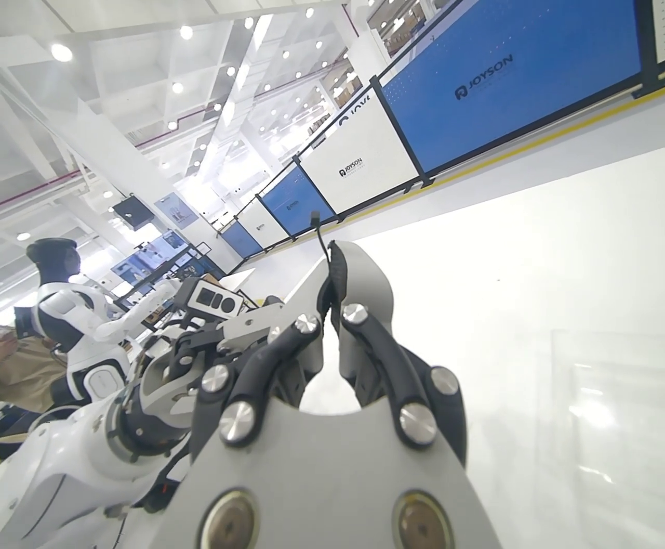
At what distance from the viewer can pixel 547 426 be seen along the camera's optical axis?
17.5 cm

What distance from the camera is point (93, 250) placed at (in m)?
4.31

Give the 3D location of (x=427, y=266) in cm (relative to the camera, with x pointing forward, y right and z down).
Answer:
(41.2, 16.2, 0.2)

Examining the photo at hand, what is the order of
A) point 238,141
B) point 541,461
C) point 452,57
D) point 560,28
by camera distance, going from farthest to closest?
point 238,141
point 452,57
point 560,28
point 541,461

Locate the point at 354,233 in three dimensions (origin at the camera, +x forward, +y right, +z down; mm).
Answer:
(2468, 205, -337)

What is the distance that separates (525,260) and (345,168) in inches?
100.42

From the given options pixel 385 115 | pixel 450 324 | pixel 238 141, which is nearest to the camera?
pixel 450 324

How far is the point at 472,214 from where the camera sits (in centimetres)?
44.4

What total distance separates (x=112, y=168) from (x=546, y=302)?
5.38m

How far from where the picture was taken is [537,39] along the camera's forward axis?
4.683ft

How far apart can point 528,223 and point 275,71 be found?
7761 mm

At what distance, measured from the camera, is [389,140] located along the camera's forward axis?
221.0 cm

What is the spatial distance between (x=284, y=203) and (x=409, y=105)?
6.280ft

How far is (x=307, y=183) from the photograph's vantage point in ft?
9.56

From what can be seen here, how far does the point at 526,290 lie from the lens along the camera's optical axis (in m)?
0.27

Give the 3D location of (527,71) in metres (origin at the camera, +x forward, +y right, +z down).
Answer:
(1.540, 1.268, -1.294)

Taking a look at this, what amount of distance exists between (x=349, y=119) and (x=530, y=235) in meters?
2.36

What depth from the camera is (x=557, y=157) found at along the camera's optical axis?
1.40 meters

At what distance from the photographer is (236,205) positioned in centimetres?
597.2

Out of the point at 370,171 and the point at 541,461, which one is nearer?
the point at 541,461

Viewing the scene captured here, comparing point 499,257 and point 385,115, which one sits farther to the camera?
point 385,115

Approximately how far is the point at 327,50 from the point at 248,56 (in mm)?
2254

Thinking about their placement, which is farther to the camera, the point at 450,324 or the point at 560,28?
the point at 560,28
